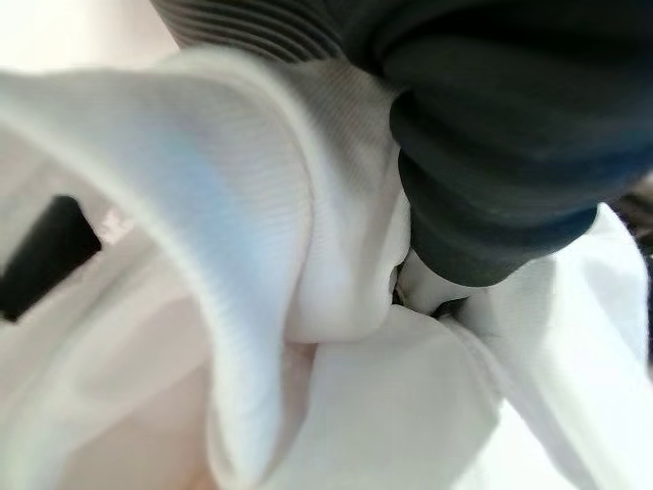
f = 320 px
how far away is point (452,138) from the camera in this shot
Roughly 6.0 centimeters.

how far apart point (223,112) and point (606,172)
Roughly 8.2 centimeters.

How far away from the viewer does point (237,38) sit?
Roughly 7.7 centimeters.

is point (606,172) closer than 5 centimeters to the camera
No.

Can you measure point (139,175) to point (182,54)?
Roughly 3.3 centimeters.

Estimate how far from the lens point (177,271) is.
Roughly 7.5 centimeters.

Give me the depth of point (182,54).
Roughly 7.3 centimeters.

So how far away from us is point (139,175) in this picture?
Roughly 6.1 centimeters.

